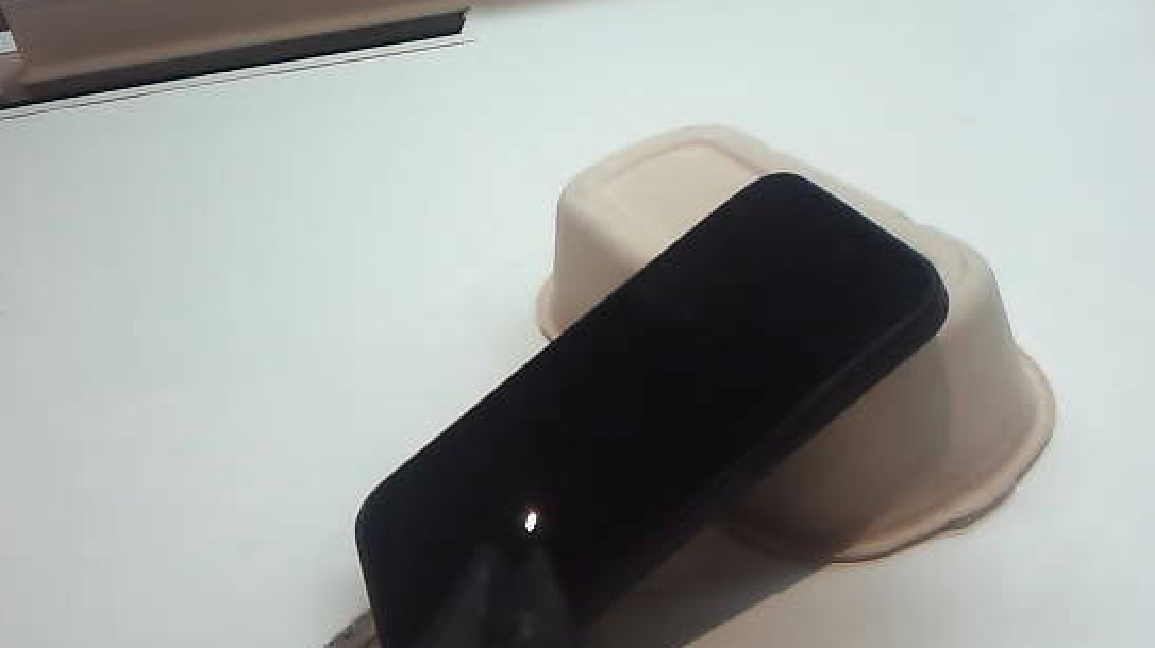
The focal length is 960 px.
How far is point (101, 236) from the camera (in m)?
0.502
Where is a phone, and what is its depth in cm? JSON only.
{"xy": [751, 332], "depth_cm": 24.8}
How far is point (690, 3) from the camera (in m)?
0.640
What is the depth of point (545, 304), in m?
0.377
